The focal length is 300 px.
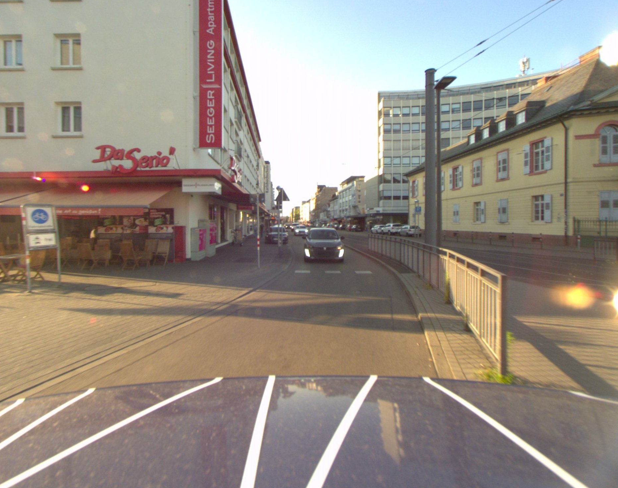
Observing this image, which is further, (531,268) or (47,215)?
(531,268)

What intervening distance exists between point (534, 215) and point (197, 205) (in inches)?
999

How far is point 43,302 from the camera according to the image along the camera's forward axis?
6.25 m

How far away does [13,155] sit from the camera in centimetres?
1083

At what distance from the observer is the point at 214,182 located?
1057cm

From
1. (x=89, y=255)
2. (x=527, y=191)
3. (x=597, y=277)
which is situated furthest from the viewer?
(x=527, y=191)

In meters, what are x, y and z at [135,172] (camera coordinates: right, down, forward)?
(-6.22, -2.55, 9.89)

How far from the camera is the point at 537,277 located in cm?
999

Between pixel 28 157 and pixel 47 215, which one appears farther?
pixel 28 157

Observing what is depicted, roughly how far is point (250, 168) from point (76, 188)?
24.4m

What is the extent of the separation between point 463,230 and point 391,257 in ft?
82.3

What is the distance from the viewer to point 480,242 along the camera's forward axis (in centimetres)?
2753

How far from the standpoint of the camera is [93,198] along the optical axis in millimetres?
9694

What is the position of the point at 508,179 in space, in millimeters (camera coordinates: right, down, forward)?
(16552, -5548, 27530)

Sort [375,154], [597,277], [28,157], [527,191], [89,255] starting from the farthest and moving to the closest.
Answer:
1. [375,154]
2. [527,191]
3. [28,157]
4. [597,277]
5. [89,255]

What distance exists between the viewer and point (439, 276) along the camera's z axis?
20.7 feet

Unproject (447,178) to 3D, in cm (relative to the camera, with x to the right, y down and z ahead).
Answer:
(1567, -767, 3690)

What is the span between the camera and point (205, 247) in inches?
516

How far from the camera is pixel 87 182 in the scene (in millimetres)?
10429

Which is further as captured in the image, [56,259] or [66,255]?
[66,255]

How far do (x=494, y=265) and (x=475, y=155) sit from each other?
2316 cm

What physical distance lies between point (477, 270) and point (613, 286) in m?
3.25

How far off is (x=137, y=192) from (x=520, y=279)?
12.9 m
